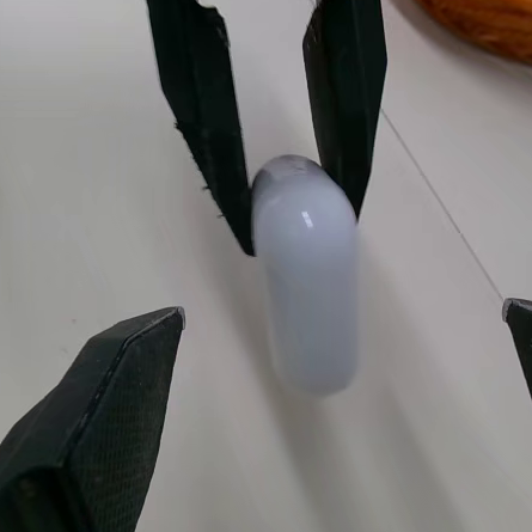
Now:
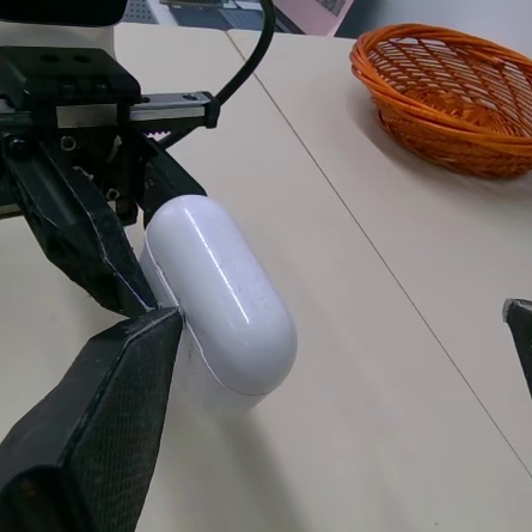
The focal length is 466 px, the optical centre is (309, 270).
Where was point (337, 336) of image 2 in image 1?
hidden
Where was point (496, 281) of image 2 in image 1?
out of view
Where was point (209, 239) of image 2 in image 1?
moved
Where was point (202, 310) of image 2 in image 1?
moved
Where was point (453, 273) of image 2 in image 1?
[492, 174]
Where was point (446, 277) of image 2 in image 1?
[483, 179]
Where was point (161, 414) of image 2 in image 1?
on the gripper
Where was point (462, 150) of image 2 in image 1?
[510, 23]
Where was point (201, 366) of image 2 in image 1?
moved
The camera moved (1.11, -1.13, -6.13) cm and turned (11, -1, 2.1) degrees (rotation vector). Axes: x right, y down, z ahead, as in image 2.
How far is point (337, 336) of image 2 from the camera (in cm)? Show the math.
In image 1: hidden, so can't triangulate
Depth by eye ≈ 31.4 cm
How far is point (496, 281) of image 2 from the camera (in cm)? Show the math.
In image 1: out of view, so can't triangulate
Depth by eye ≈ 40.1 cm
